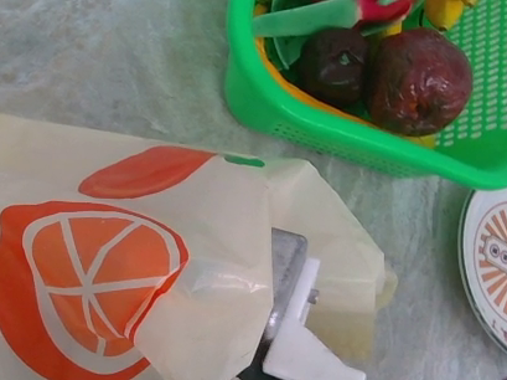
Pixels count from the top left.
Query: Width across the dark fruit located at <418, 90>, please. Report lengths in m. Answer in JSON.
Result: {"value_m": 0.071}
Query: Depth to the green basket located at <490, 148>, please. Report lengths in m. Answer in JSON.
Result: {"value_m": 0.385}
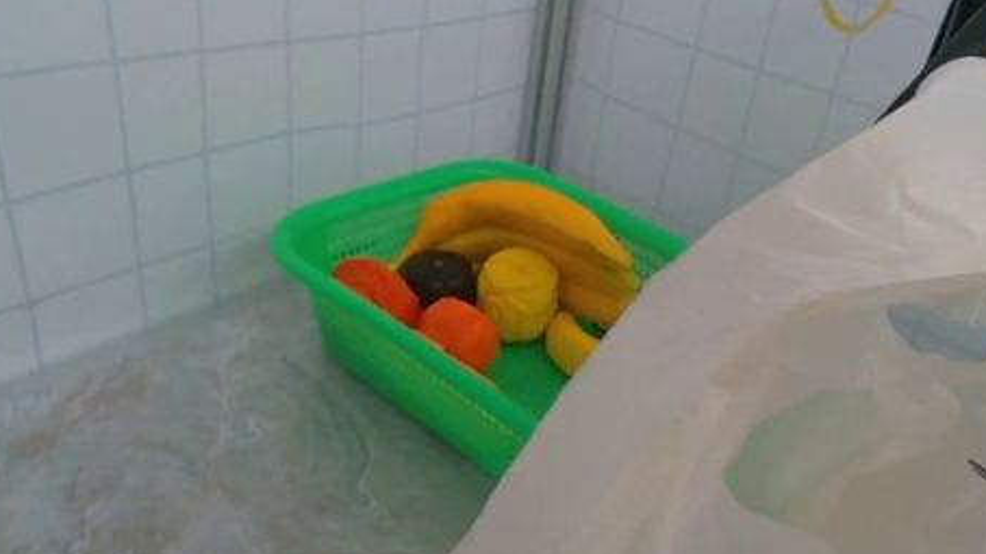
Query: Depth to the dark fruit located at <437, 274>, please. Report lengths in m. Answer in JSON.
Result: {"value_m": 0.657}
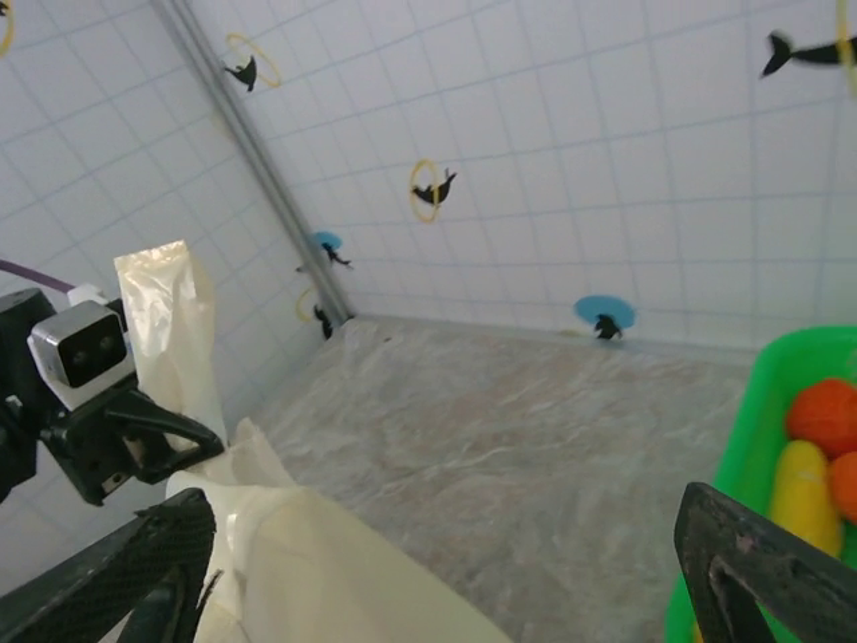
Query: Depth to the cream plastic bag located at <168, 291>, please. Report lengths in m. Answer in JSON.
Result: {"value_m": 0.296}
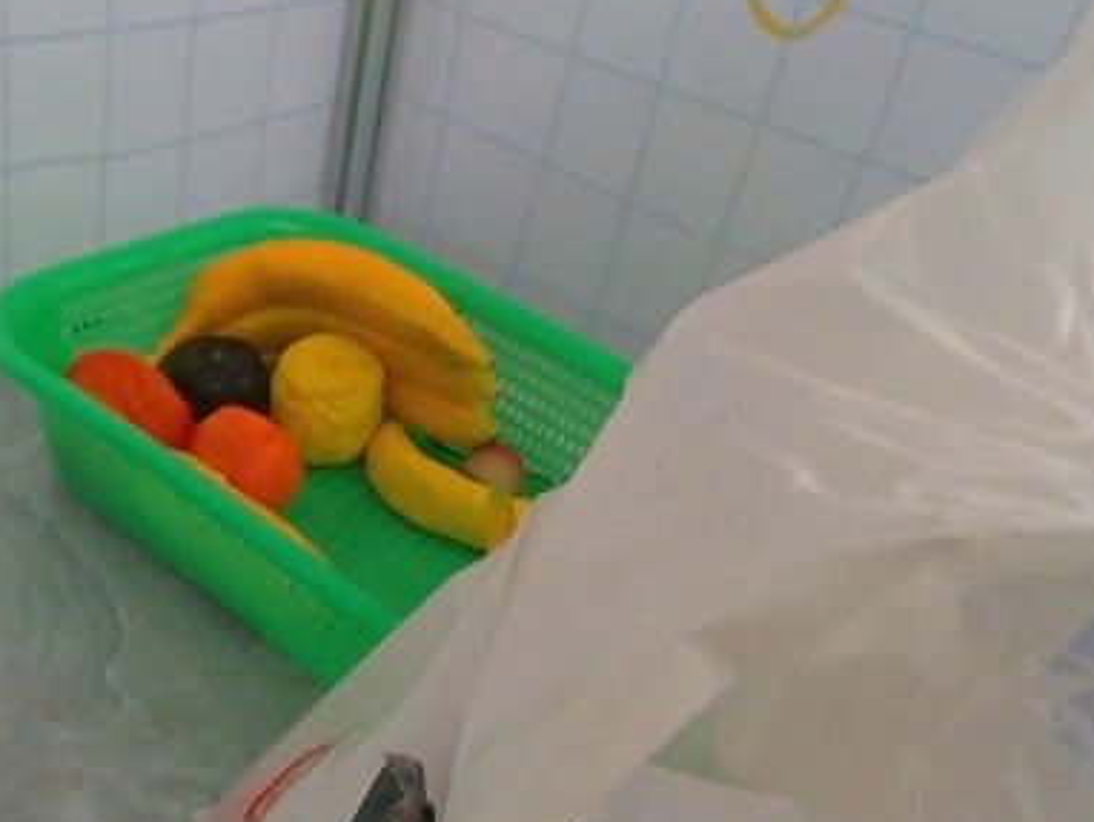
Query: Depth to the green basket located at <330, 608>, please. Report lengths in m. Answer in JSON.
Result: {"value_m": 0.442}
